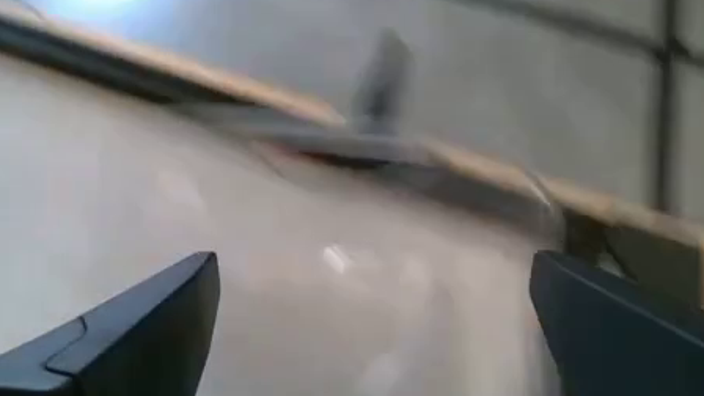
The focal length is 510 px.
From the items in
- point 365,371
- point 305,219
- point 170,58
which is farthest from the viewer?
point 170,58

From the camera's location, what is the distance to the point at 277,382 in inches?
10.36

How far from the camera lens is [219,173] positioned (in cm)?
31.5

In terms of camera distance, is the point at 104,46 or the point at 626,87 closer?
the point at 104,46

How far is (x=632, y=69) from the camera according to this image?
1210 mm

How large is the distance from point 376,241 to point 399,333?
55 mm

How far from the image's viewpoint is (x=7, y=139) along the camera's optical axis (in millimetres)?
308

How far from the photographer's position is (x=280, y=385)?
26.3 centimetres

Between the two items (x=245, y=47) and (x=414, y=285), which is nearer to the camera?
(x=414, y=285)

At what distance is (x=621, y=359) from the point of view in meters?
0.081

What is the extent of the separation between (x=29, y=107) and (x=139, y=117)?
0.072 meters

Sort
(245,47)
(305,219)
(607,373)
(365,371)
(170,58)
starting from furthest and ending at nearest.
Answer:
(245,47) → (170,58) → (305,219) → (365,371) → (607,373)

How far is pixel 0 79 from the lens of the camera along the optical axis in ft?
1.077

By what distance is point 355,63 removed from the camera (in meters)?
1.099

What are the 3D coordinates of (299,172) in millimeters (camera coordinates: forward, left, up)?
(323, 34, 17)

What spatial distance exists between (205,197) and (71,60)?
0.467 feet

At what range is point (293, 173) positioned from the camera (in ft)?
1.057

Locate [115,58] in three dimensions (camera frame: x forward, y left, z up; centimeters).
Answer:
(34.0, 16.3, 9.6)

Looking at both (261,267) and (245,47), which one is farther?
(245,47)

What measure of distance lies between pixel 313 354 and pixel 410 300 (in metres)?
0.063

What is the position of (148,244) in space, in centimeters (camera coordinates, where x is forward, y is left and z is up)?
(28.8, 11.7, -2.7)

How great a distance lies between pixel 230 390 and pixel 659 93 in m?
1.251

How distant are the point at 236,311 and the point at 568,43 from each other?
118.3cm
